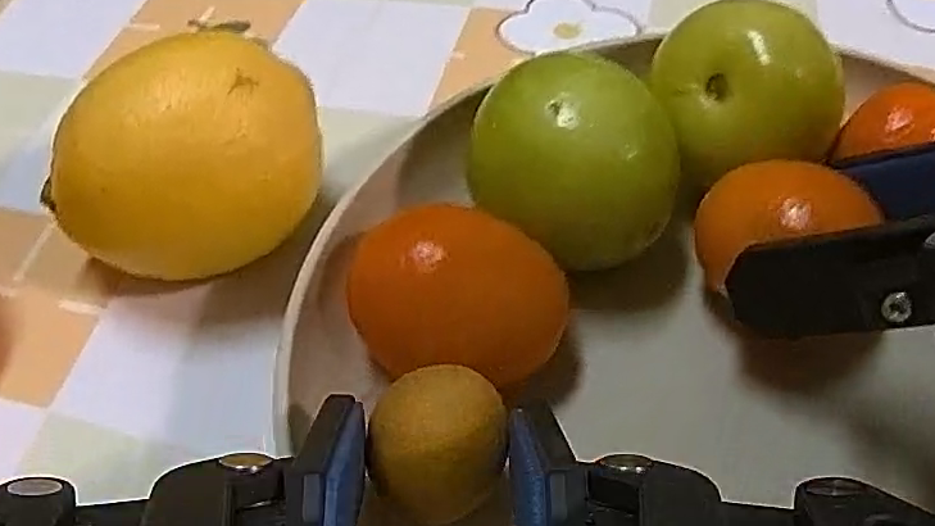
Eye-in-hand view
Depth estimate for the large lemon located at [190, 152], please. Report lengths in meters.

0.193 meters

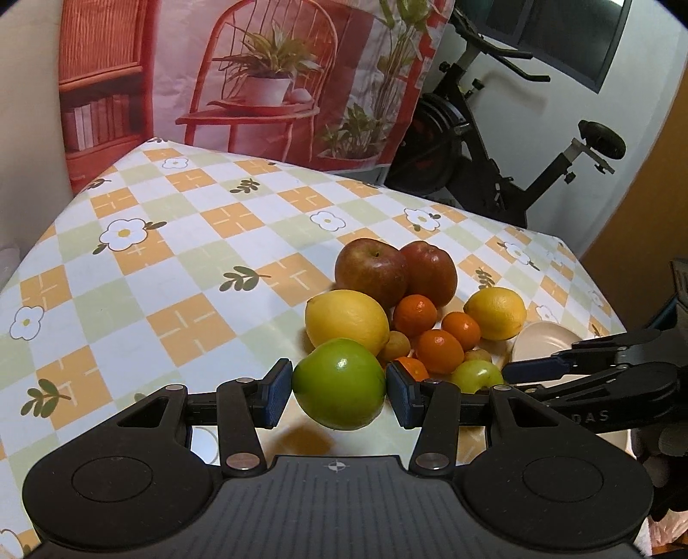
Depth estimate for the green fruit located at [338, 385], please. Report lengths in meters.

0.134 meters

